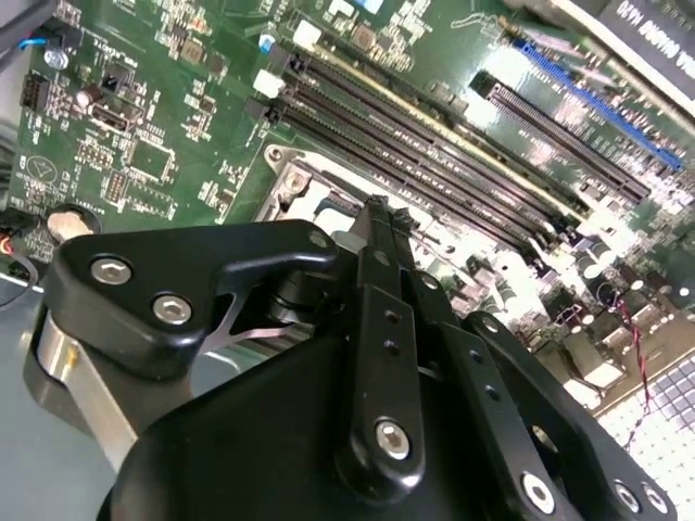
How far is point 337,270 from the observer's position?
114 millimetres

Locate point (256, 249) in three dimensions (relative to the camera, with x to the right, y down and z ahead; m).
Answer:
(-0.020, -0.002, 0.098)

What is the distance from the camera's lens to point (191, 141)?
0.179m

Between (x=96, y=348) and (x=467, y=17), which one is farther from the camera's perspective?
(x=467, y=17)

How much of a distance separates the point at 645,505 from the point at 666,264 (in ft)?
0.601

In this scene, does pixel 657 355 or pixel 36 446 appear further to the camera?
pixel 36 446

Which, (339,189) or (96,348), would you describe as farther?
(339,189)

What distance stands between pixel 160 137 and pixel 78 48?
0.041 m

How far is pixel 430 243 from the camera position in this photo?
0.205 meters

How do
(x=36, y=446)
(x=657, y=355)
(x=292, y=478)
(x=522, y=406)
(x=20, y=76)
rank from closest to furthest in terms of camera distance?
1. (x=292, y=478)
2. (x=522, y=406)
3. (x=20, y=76)
4. (x=657, y=355)
5. (x=36, y=446)

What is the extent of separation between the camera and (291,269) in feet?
0.342

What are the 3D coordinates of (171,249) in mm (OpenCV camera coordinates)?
(-34, -2, 85)

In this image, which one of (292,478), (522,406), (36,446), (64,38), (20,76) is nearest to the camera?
(292,478)

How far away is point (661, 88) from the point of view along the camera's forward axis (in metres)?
0.102

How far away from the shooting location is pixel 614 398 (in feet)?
0.738

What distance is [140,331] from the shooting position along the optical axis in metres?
0.066

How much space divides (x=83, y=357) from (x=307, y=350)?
3.8 cm

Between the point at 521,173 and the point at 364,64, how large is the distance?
0.083 meters

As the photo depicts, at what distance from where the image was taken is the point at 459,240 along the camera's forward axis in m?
0.208

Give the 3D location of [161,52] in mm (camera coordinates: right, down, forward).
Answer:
(-69, -77, 160)

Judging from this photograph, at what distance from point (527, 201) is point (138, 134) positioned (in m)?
0.170

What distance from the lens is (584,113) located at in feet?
0.572

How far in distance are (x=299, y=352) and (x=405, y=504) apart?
3.2cm
